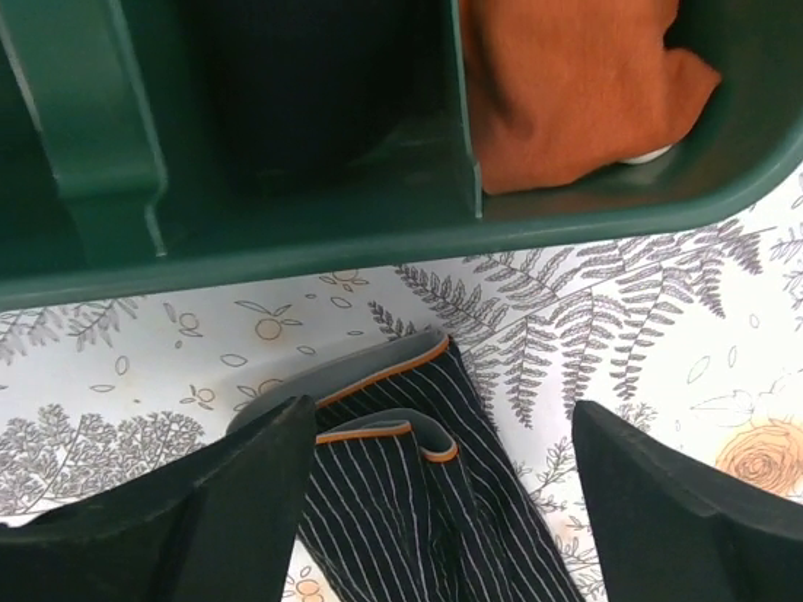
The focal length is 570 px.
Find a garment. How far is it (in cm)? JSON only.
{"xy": [427, 538], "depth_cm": 19.2}
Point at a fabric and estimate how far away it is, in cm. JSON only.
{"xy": [577, 86], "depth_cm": 11.4}
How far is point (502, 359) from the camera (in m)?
0.21
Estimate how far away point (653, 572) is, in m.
0.09
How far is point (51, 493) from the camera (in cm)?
21.7
